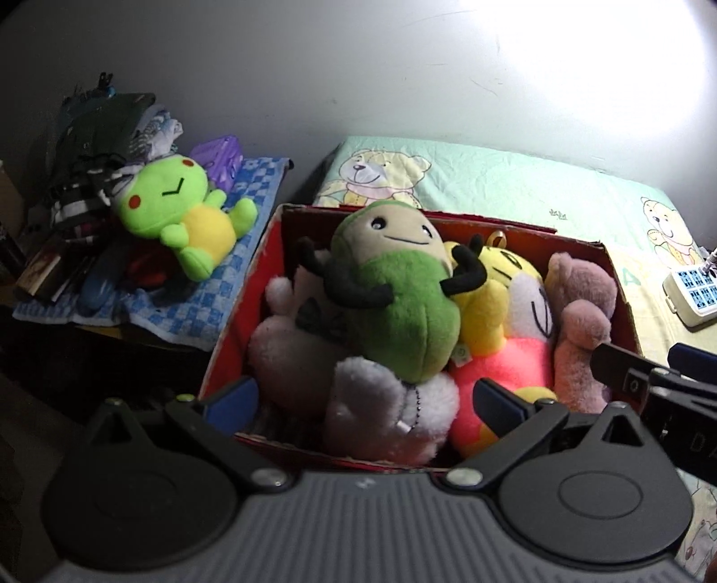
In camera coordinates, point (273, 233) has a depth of 25.9 centimetres.
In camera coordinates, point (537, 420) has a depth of 8.0 centimetres.
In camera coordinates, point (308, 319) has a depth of 22.9 centimetres.
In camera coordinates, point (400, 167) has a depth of 53.6 centimetres.
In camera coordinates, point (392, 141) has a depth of 60.1 centimetres.
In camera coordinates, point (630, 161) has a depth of 53.0 centimetres.
